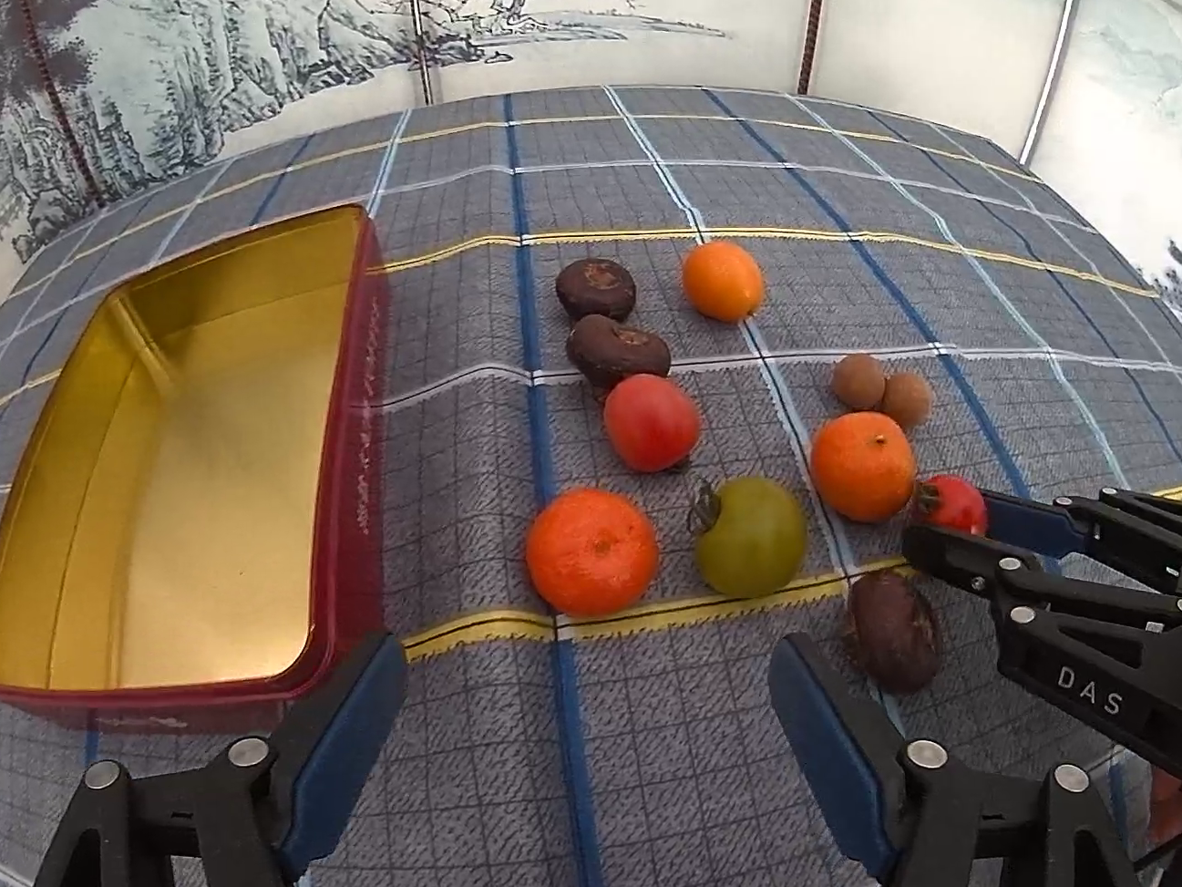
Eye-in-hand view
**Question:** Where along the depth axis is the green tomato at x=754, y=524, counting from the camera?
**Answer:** I'd say 16.0 centimetres.

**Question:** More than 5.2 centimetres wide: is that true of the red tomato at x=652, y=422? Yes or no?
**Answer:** No.

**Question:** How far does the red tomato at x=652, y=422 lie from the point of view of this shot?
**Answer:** Around 18.6 centimetres.

